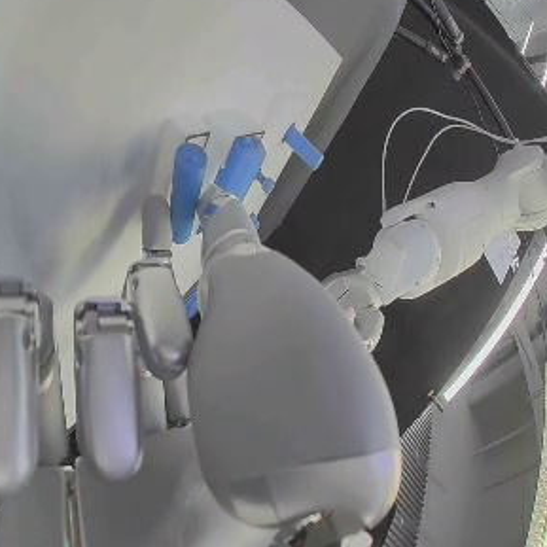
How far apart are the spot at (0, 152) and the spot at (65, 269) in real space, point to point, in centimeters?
roughly 6.4 centimeters

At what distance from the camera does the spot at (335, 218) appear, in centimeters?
About 77.1 centimeters from the camera.

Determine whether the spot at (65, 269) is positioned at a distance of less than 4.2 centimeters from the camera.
No

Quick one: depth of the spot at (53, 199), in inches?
Roughly 2.6 inches from the viewpoint.

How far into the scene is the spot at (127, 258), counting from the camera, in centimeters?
That's 14.0 centimeters.

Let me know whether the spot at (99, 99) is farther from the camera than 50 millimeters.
Yes

